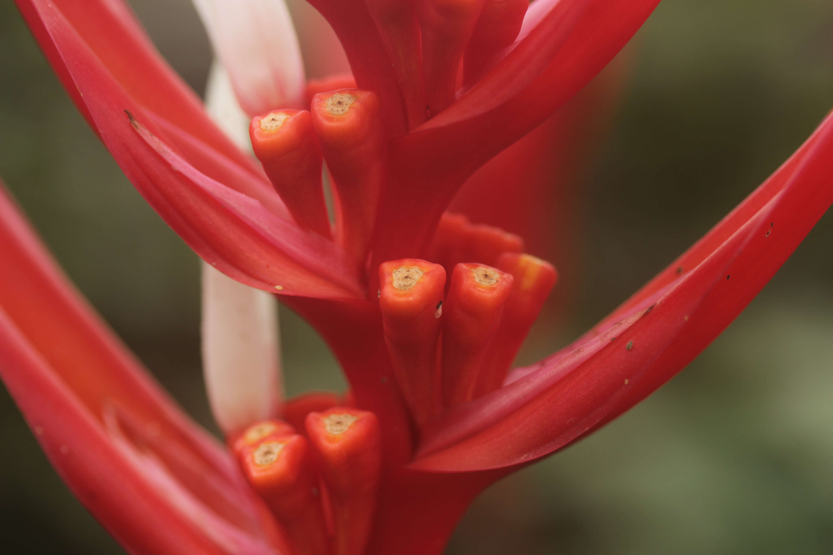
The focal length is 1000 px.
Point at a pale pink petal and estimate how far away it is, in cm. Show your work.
Position in the image: (237, 312)
Opposite edges: (215, 60), (242, 427)
Apparent span = sqrt((242 - 215)^2 + (427 - 60)^2) = 368 px
Real span: about 4.5 cm
Distance = focal length * real span / apparent span = 1000 * 4.5 / 368 = 12.2 cm
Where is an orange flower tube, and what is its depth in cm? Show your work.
Position in the image: (351, 160)
Opposite edges: (345, 89), (361, 260)
Apparent span = sqrt((361 - 345)^2 + (260 - 89)^2) = 172 px
Real span: about 1.6 cm
Distance = focal length * real span / apparent span = 1000 * 1.6 / 172 = 9.3 cm
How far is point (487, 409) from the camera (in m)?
0.098
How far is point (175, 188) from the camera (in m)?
0.091
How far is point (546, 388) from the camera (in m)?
0.094
